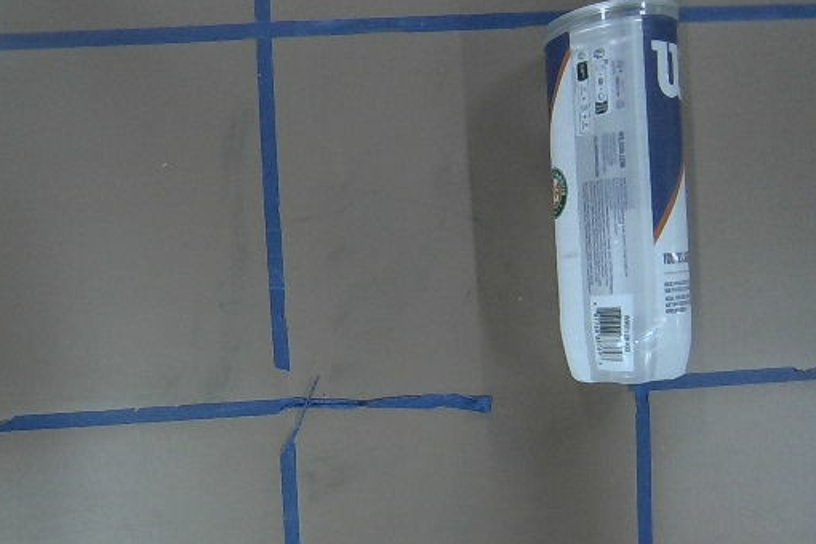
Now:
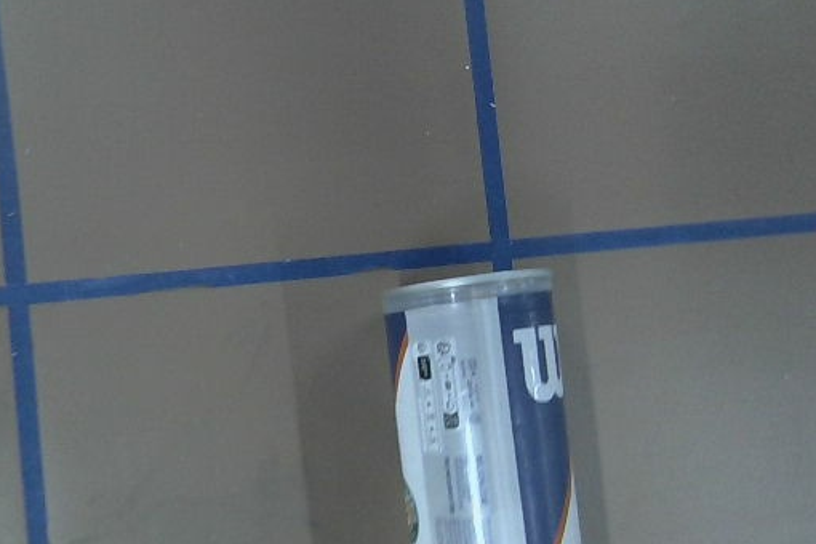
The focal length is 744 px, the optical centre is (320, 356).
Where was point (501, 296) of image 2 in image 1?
[643, 14]
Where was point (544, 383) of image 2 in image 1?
[671, 84]
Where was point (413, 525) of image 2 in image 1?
[561, 199]
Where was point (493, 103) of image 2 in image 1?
out of view
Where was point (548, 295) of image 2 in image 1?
[674, 22]
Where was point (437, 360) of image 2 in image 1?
[593, 63]
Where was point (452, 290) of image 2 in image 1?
[603, 12]
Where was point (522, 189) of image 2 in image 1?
out of view
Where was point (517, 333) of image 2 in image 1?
[654, 43]
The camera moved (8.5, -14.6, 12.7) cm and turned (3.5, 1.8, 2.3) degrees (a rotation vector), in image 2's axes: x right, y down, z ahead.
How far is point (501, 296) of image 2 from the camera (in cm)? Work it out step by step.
In image 1: (643, 14)
Lens distortion: small
Corrected for the turn = (643, 14) rotated by (-3.5, -1.8, -2.3) degrees = (595, 60)
Disparity in y = 60 - 296 = -236 px
Pixels from centre = 60 - 356 = -296 px
Depth = (focal length * move down - pixels from centre * move ahead) / disparity = (744 * (-14.6) - (-296) * 12.7) / (-236) = (-10862.4 - (-3759.2)) / (-236) = -7103.2 / (-236) = 30.1 cm
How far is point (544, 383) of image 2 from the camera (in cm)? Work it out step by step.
In image 1: (671, 84)
Lens distortion: small
Corrected for the turn = (671, 84) rotated by (-3.5, -1.8, -2.3) degrees = (626, 125)
Disparity in y = 125 - 383 = -258 px
Pixels from centre = 125 - 356 = -231 px
Depth = (focal length * move down - pixels from centre * move ahead) / disparity = (744 * (-14.6) - (-231) * 12.7) / (-258) = (-10862.4 - (-2933.7)) / (-258) = -7928.7 / (-258) = 30.7 cm
